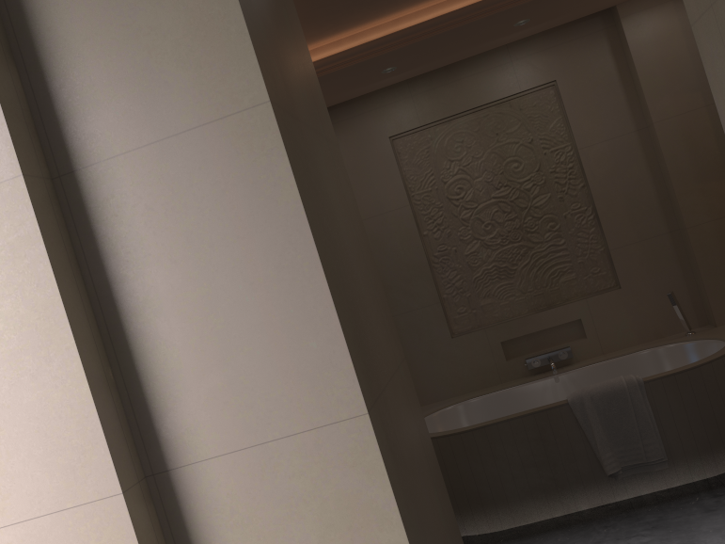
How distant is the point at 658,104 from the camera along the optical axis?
4.89 meters

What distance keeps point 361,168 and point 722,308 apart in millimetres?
2303

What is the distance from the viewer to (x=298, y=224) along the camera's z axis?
5.30ft

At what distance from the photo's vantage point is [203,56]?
1632 millimetres

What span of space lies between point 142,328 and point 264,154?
0.43 meters

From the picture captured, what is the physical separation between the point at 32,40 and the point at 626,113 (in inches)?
161

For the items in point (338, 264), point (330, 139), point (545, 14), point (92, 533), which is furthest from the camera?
point (545, 14)

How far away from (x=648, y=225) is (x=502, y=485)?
75.0 inches

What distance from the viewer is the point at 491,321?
523 cm

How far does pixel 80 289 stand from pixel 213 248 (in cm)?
28

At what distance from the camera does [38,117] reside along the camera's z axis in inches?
66.3

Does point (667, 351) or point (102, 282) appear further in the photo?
point (667, 351)

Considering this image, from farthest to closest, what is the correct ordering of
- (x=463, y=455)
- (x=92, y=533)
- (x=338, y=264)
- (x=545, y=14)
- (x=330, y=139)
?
(x=545, y=14) → (x=463, y=455) → (x=330, y=139) → (x=338, y=264) → (x=92, y=533)

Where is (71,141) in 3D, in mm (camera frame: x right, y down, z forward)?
(-586, -263, 1676)

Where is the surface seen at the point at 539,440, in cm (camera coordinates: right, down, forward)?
(88, 83, 415)

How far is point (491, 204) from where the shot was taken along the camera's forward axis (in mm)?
5211

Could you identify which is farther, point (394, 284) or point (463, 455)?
point (394, 284)

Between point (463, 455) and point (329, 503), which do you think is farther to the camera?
point (463, 455)

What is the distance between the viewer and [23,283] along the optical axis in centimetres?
158

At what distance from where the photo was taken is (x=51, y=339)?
1.58m

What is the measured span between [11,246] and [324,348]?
630mm

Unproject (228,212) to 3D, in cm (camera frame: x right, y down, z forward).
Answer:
(-26, -12, 164)

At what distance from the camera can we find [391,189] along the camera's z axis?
5.27m
